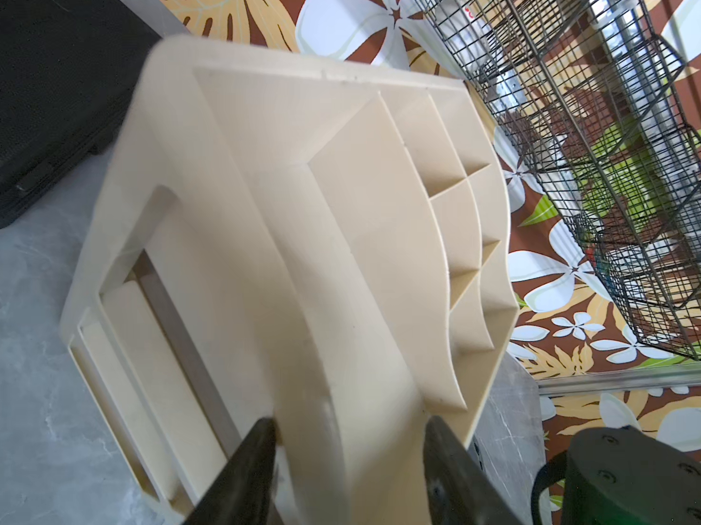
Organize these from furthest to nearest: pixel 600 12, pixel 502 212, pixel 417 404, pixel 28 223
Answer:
1. pixel 600 12
2. pixel 28 223
3. pixel 502 212
4. pixel 417 404

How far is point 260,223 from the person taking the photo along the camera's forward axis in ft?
0.26

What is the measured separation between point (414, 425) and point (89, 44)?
38.9 centimetres

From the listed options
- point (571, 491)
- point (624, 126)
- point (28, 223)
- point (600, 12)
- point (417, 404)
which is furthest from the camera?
point (624, 126)

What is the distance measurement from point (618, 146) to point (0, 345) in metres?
0.65

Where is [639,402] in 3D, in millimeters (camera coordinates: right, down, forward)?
(657, 299, 740)

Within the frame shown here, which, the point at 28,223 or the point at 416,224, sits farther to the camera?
the point at 28,223

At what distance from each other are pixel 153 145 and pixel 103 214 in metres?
0.05

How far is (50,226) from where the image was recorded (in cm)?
27.2

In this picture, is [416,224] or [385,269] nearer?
[416,224]

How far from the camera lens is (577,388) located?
82.3 centimetres

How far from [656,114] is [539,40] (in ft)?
0.51

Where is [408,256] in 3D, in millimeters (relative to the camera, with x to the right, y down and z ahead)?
(30, -3, 166)

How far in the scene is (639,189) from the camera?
443 mm

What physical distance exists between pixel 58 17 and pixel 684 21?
1.926 ft

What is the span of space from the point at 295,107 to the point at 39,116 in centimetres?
24.5

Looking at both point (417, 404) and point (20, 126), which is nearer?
point (417, 404)

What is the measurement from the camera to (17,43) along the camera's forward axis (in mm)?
241

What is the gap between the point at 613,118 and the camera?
15.25 inches

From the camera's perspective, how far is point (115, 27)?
298 mm

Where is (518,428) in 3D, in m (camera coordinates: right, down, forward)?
(0.365, 0.338, 0.708)

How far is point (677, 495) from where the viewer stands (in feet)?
0.42

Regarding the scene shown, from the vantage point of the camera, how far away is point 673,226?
458 mm
